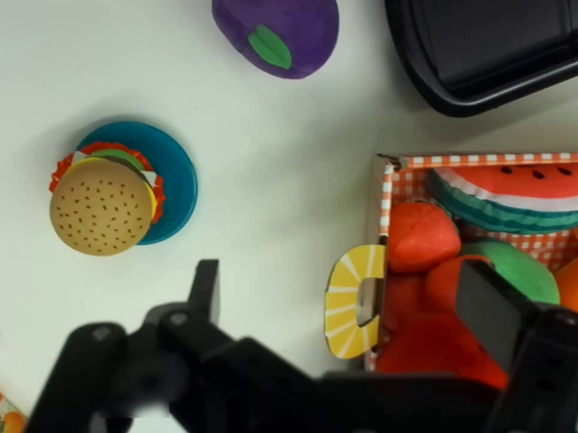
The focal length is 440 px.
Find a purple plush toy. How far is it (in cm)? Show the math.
Pixel: (306, 26)
Edge pixels: (228, 39), (336, 39)
Span in the image = 336 − 228 = 108 px
True span ≈ 6.8 cm
Depth = focal length × true span / span in the image = 440 × 6.8 / 108 = 27.7 cm
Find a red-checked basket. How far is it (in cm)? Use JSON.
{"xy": [502, 159], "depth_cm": 25.8}
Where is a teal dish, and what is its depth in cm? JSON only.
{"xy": [182, 186], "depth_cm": 35.0}
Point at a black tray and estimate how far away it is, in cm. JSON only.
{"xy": [514, 41], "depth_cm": 32.5}
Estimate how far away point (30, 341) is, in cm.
40.8
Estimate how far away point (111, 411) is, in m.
0.094
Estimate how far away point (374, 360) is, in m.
0.309
